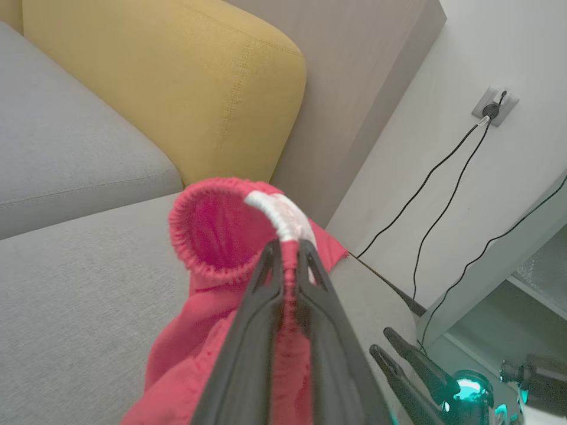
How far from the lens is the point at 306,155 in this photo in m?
0.884

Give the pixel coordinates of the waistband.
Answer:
(240, 229)

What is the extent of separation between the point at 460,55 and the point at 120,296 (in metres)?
0.891

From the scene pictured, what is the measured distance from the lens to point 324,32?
29.10 inches

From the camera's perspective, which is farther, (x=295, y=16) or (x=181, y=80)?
(x=295, y=16)

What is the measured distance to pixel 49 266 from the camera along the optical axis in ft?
1.112

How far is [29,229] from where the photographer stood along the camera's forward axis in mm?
473

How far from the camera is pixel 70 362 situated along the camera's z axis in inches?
10.20

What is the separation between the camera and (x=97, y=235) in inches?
15.89

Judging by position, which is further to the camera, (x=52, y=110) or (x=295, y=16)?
(x=295, y=16)

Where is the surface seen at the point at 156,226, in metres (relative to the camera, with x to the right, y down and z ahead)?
(-0.201, 0.022, 0.457)

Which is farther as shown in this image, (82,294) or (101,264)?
(101,264)

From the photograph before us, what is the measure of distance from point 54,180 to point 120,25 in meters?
0.440

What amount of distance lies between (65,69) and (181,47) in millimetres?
499

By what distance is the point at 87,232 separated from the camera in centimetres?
40.5

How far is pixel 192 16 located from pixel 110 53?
274 millimetres

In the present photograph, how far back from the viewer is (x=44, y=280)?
0.320m

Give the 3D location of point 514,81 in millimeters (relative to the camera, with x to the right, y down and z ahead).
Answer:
(558, -319, 682)
